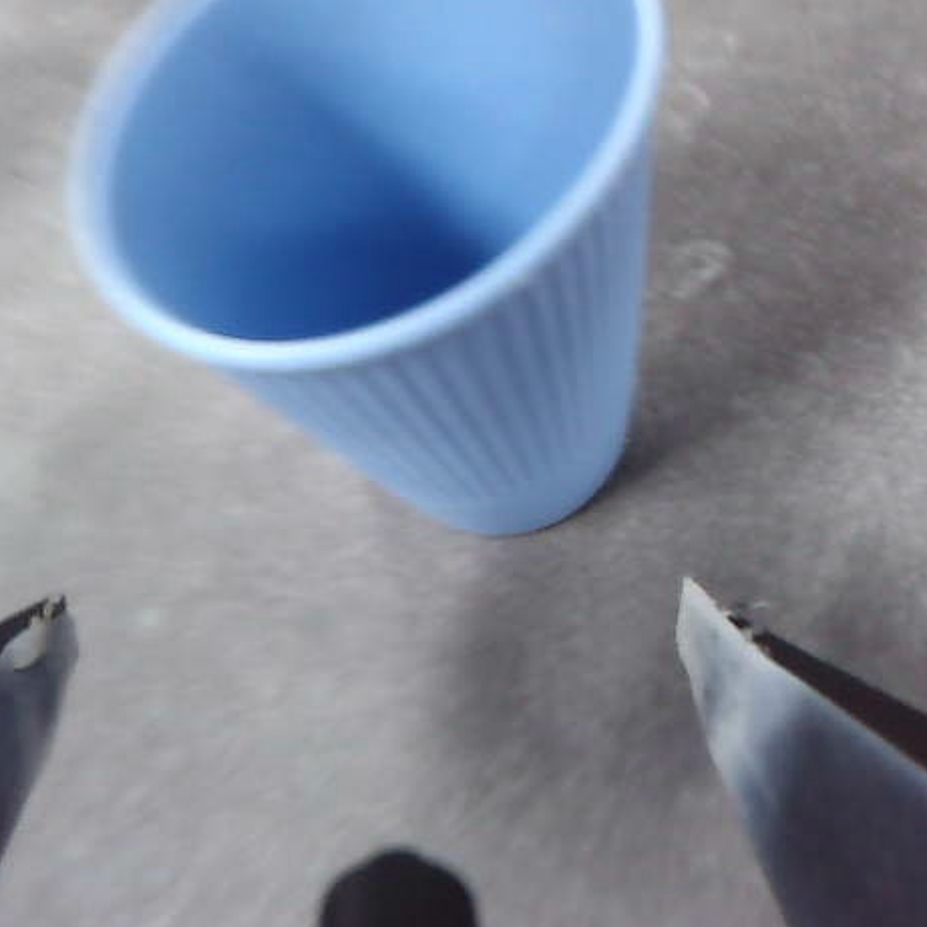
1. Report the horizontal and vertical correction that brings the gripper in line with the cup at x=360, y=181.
Shift 0.4 centimeters left and 5.6 centimeters up.
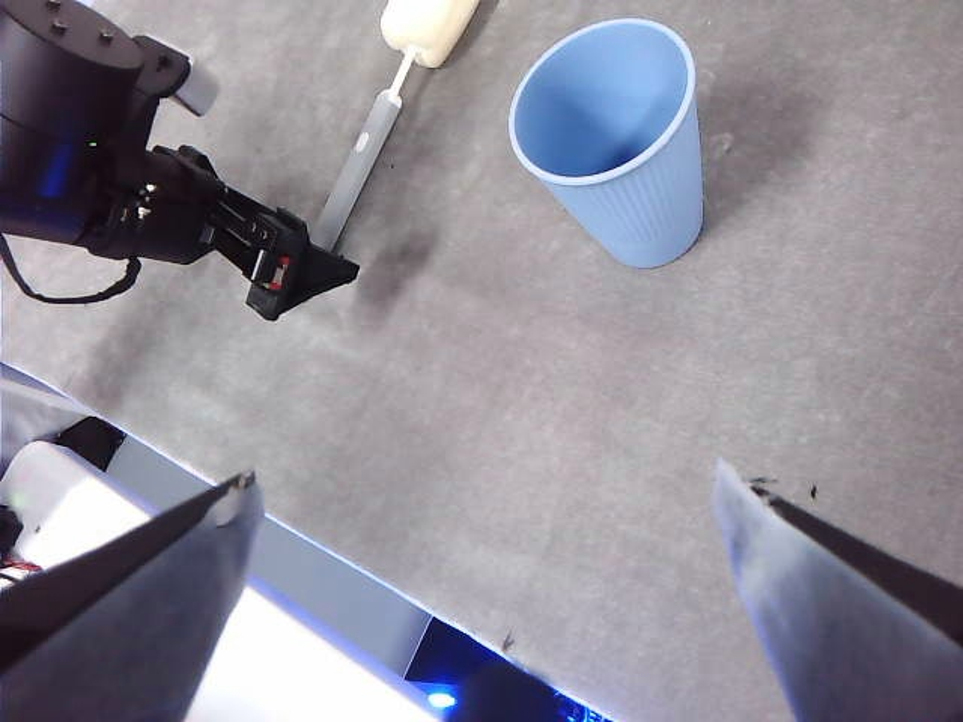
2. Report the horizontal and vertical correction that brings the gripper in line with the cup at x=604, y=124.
Shift 5.8 centimeters right and 5.8 centimeters up.
